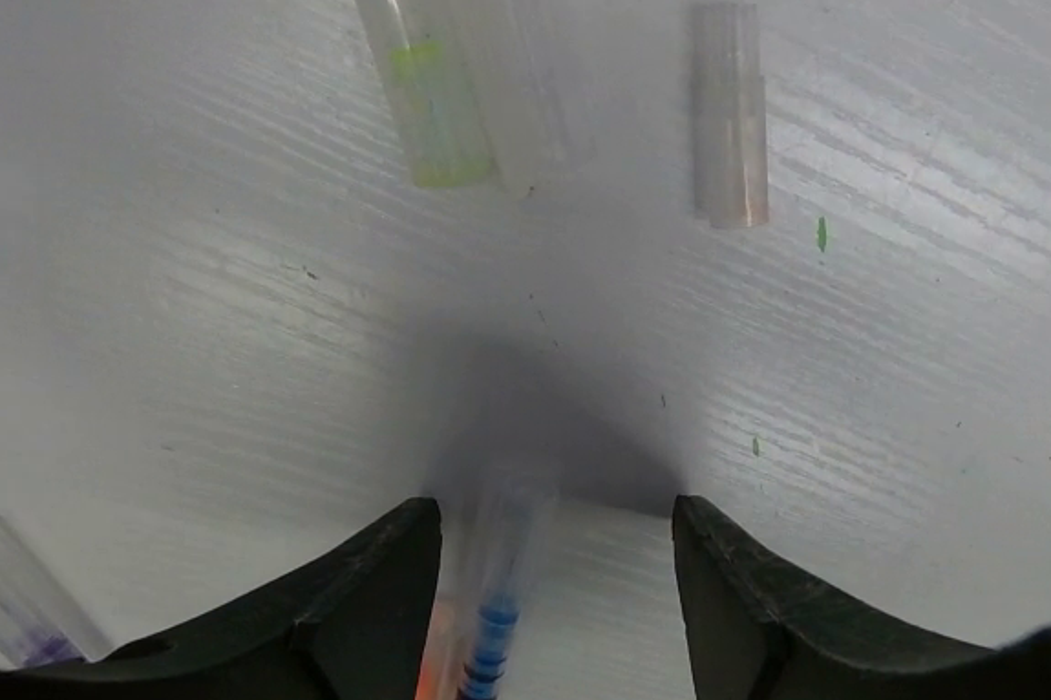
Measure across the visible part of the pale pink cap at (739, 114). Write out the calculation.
Physical size ≈ 1.2 cm
Edges: (692, 116), (765, 113)
Apparent size = √((765 - 692)² + (116 - 113)²) = 73 px
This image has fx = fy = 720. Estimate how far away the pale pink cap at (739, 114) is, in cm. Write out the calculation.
Depth = focal length × physical size / apparent size = 720 × 1.2 / 73 = 11.8 cm
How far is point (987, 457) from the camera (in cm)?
14.9
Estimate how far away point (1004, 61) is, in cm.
11.5
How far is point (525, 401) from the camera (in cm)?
13.9
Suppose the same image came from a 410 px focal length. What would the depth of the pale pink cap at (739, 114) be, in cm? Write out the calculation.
Depth = focal length × physical size / apparent size = 410 × 1.2 / 73 = 6.7 cm
